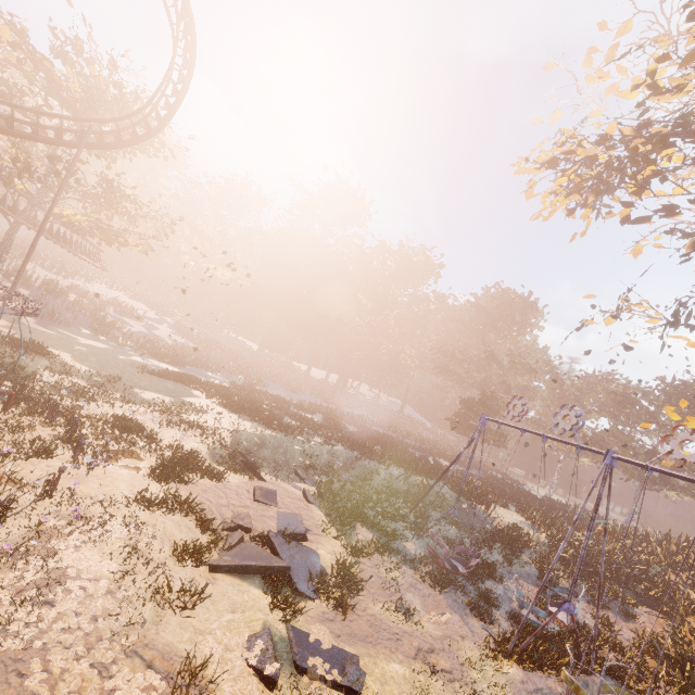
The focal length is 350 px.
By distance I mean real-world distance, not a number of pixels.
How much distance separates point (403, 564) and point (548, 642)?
454 cm

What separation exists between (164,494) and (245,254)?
56106 millimetres

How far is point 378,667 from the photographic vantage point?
733 cm

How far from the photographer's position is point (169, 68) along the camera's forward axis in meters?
18.3

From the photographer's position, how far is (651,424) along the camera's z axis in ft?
69.1

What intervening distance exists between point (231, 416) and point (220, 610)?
14616 millimetres

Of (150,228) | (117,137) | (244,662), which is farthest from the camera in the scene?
(150,228)

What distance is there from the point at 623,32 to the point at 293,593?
24728 mm

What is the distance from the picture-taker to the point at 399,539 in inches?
575

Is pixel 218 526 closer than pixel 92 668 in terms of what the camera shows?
No

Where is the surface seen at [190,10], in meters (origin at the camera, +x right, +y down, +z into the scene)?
(-8.65, -18.59, 19.16)

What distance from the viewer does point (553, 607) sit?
40.0 feet

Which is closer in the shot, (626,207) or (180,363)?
(626,207)

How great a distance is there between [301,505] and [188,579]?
682 cm

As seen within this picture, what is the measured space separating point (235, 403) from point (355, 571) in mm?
16147

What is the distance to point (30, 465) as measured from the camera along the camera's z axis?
9281 millimetres

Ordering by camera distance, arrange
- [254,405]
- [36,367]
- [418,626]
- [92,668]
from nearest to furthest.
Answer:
[92,668] → [418,626] → [36,367] → [254,405]

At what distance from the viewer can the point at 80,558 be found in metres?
6.71

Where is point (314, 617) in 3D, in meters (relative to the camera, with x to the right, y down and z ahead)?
(-0.77, 6.29, 8.09)

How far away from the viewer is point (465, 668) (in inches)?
327

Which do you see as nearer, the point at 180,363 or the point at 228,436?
the point at 228,436

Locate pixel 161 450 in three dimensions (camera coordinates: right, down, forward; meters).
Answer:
(-7.28, 4.01, 13.58)

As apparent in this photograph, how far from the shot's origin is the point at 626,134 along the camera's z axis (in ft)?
57.6
